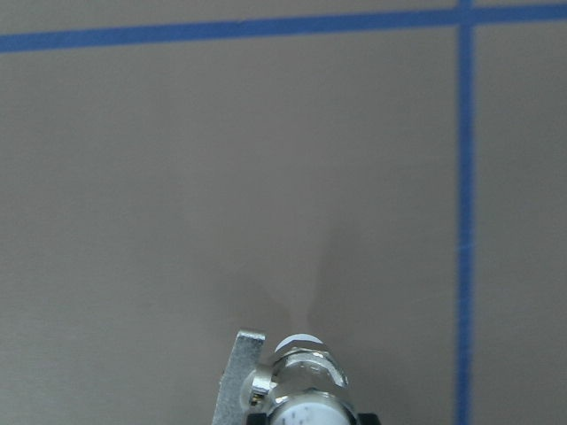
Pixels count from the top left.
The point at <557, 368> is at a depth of 28.3 cm.
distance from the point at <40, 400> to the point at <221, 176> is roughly 19.4 cm
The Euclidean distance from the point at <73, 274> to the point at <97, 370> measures 6.7 cm.
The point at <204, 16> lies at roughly 25.3 cm from the camera.
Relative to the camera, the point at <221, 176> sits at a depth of 26.3 cm.
